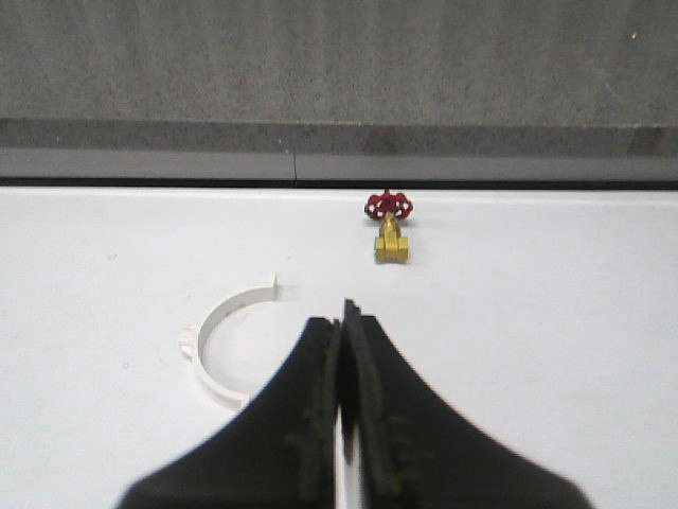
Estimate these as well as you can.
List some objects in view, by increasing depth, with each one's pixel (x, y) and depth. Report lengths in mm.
1. white plastic curved ring: [192, 343], 445 mm
2. brass valve with red handle: [387, 208], 558 mm

